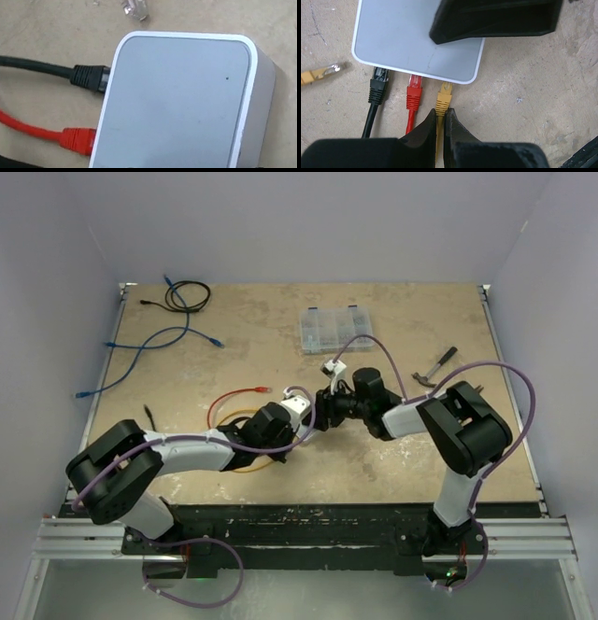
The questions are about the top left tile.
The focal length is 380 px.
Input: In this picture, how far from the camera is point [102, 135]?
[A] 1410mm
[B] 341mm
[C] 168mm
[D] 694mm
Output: [C]
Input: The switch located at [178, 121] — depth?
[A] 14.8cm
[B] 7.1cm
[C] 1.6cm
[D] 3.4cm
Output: [A]
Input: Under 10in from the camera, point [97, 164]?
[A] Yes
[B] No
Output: [A]
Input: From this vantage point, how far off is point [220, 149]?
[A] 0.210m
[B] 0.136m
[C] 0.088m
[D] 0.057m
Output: [B]
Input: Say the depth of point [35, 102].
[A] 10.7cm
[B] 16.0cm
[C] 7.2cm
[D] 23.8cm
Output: [D]
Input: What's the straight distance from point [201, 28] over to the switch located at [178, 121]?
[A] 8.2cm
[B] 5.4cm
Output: [B]
